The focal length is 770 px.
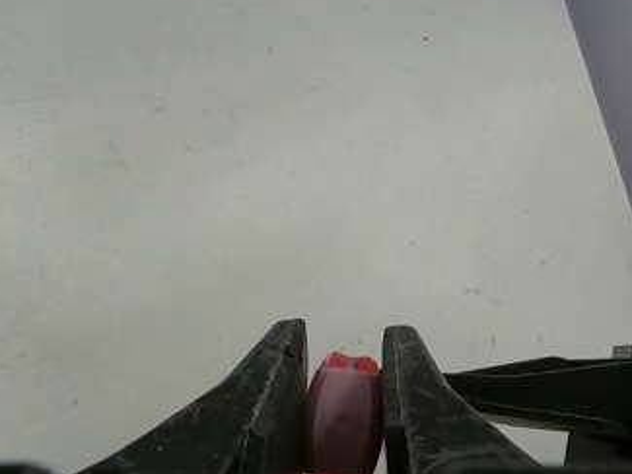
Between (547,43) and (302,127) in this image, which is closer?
(302,127)

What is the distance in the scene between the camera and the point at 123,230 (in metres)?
0.331

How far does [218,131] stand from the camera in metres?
0.371

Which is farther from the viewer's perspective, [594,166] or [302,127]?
[594,166]

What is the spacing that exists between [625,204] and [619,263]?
0.056 metres

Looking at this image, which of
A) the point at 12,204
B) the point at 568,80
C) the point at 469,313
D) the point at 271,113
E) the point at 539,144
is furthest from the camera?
the point at 568,80

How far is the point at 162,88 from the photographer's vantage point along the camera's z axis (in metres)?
0.354

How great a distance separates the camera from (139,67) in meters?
0.348

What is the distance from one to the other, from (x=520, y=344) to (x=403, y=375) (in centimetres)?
40.9

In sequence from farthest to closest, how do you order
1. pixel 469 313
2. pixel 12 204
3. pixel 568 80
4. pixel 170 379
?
pixel 568 80 → pixel 469 313 → pixel 170 379 → pixel 12 204

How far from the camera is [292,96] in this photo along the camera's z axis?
0.404 meters

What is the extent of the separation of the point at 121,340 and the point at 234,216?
82 mm

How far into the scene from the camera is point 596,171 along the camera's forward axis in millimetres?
598

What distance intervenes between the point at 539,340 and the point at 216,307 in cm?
25.6

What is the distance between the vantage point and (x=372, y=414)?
0.404 ft

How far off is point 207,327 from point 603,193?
1.261ft

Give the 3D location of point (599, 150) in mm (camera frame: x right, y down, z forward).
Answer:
(232, -71, 609)

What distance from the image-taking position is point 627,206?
62.5cm

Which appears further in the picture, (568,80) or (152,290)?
(568,80)

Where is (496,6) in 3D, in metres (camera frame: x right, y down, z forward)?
(0.130, -0.165, 0.543)

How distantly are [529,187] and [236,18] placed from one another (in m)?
0.251

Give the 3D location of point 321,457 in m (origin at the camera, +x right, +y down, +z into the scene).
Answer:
(0.001, 0.036, 0.123)

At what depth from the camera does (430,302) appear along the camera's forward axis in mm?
448
